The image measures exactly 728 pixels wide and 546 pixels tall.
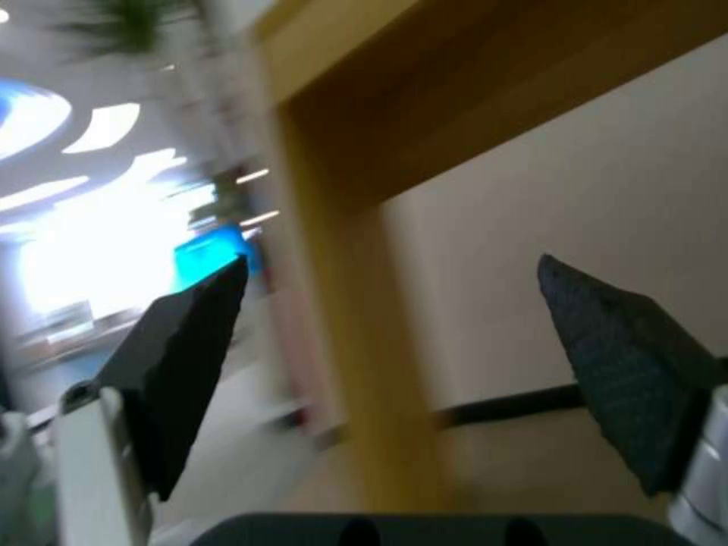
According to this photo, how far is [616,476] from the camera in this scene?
66.6cm

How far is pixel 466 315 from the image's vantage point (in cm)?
102.5

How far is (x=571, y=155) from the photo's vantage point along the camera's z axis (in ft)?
2.88

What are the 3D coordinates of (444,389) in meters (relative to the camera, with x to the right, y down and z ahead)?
(0.228, 0.253, 1.072)

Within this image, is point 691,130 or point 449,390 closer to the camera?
point 691,130

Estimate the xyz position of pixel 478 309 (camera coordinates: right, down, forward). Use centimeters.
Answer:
(30.8, 7.3, 100.9)

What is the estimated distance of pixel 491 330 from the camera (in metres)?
1.00

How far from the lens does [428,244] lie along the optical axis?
104.8cm

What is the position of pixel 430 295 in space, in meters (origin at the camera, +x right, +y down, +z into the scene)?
(0.186, 0.047, 1.061)

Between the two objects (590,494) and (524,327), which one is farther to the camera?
(524,327)

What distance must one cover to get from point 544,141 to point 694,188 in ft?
1.02

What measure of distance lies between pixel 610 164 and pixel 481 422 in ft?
1.91

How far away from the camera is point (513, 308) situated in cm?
97.0

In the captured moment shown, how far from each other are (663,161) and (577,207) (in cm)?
17.8

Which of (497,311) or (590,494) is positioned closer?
(590,494)

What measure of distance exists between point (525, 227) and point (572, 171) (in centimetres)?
14.1

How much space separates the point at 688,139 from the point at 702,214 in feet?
0.41

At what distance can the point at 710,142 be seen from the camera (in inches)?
30.29

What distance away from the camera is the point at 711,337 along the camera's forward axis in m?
0.80

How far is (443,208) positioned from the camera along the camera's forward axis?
1.02 meters

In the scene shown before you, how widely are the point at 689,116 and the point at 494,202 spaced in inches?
16.35
